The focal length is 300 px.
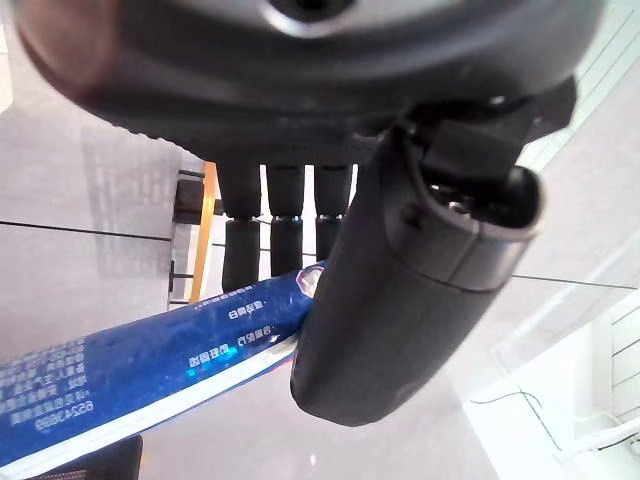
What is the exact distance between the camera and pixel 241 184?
129mm

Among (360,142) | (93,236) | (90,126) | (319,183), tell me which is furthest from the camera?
(93,236)

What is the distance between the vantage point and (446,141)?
4.9cm

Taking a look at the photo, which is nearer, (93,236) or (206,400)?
(206,400)

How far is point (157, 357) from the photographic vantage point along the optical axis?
73 mm

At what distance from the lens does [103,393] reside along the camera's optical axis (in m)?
0.066

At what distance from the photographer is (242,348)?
8.0 cm

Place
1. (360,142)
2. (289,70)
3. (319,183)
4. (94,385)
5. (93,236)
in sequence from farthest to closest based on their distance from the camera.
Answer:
(93,236), (319,183), (360,142), (94,385), (289,70)

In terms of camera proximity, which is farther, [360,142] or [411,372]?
[360,142]

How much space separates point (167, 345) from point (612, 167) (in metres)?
0.741

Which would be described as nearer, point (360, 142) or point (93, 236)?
point (360, 142)

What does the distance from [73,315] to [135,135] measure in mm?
431

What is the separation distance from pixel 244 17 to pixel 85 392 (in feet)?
0.256

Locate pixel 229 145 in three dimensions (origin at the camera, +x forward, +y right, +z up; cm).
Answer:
(7.4, -2.2, 2.5)

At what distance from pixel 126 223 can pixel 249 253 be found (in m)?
0.446

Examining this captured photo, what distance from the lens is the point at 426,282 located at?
53mm

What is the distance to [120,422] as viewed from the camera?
0.065 meters

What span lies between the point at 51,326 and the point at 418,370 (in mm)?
797

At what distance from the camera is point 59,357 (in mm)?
70

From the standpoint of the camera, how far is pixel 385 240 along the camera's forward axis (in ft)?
0.171

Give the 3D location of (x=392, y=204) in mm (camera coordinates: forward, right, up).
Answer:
(51, 12, 8)

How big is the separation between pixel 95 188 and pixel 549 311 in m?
1.056

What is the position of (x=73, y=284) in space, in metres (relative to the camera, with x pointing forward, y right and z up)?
(0.549, -0.447, -0.063)
